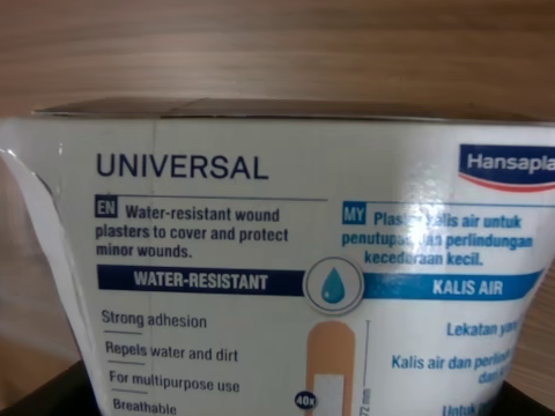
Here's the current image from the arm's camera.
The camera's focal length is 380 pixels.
Which is farther from the spot the photo was taken from, point (x=90, y=119) or point (x=430, y=43)? point (x=430, y=43)
camera to point (x=390, y=291) longer than camera to point (x=382, y=87)? Reply YES or NO. NO
How far is point (x=74, y=83) from point (x=430, y=43)? Answer in centimeters. Round it. Digits only. 28
Assess if point (x=494, y=109) is at a larger distance from the camera than point (x=74, y=83). Reply YES or NO. NO
What's the depth to point (x=102, y=57)? Answer in centimeters. Round it. Digits only. 30
